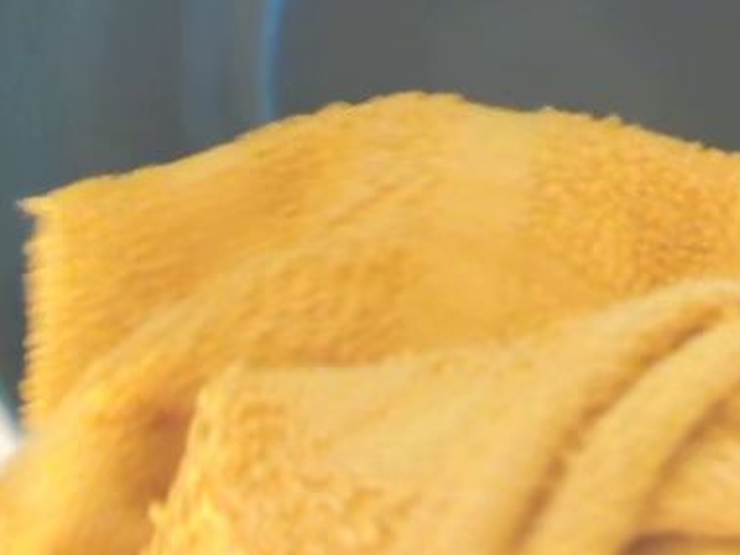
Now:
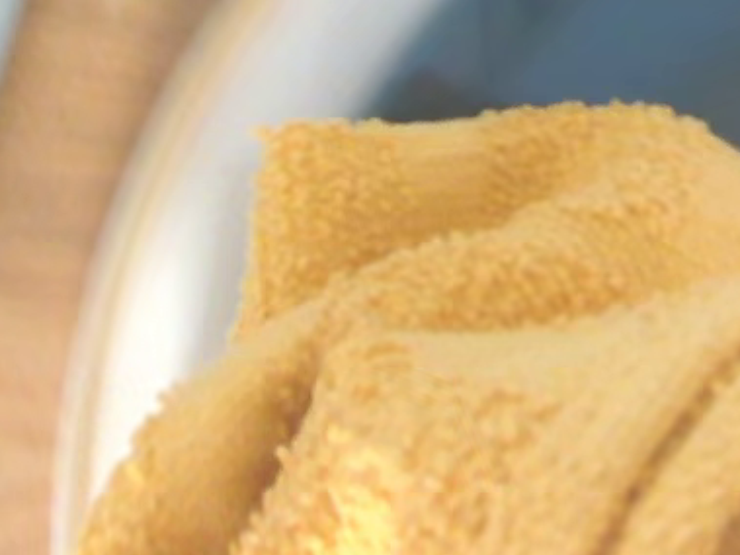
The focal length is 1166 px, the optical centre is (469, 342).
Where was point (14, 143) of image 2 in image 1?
out of view
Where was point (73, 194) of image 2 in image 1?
out of view
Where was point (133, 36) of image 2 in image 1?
out of view
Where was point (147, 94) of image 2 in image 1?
out of view
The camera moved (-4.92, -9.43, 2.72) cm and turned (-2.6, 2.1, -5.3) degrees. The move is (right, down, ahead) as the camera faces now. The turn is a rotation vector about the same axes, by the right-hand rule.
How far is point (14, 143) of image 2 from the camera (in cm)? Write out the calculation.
Same point in image 1: out of view, so can't triangulate
Depth by eye ≈ 18.3 cm
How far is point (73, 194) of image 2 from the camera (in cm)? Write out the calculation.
Same point in image 1: out of view, so can't triangulate
Depth by eye ≈ 18.4 cm
